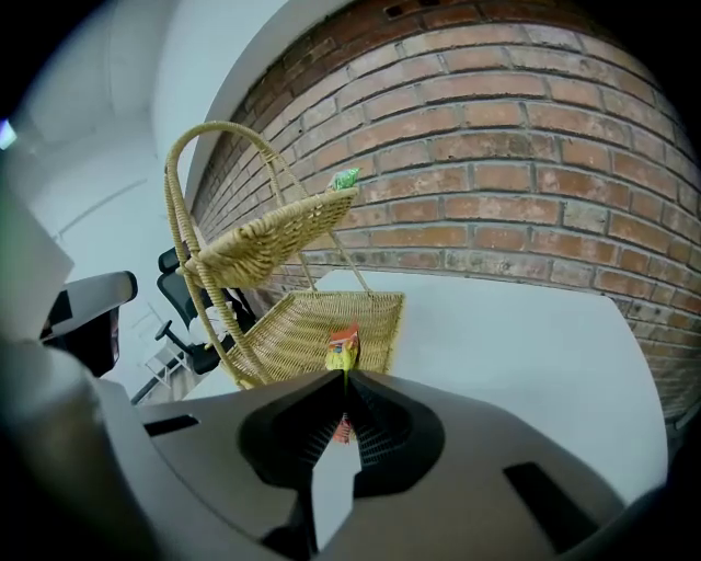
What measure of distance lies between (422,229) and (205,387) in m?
0.583

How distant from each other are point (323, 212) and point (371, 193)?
11.89 inches

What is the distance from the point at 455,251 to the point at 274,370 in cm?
42.2

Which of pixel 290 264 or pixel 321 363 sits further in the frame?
pixel 290 264

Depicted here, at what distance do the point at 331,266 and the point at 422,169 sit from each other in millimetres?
402

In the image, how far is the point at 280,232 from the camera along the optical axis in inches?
3.37

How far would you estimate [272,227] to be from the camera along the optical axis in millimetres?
75

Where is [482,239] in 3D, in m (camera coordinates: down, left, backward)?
(-0.104, -0.277, -0.279)

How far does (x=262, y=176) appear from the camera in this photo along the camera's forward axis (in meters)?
0.516

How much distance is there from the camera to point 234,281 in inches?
4.05

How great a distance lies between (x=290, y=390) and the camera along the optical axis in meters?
0.073

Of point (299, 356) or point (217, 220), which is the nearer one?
point (299, 356)

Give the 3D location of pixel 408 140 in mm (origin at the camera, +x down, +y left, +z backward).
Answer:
(-295, -119, -253)

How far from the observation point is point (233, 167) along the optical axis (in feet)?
1.869

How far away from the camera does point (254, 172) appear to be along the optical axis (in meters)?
0.524

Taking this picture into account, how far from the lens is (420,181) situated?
28.9 centimetres
